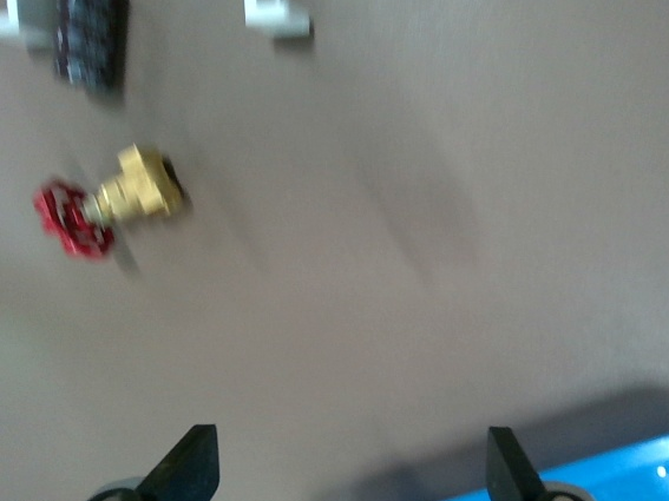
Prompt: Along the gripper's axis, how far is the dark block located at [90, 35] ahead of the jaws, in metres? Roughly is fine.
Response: 0.11 m.

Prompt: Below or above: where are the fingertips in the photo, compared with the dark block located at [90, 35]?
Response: Below.

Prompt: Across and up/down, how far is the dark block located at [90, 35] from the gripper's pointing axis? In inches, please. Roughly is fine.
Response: Left 6 in, up 8 in.

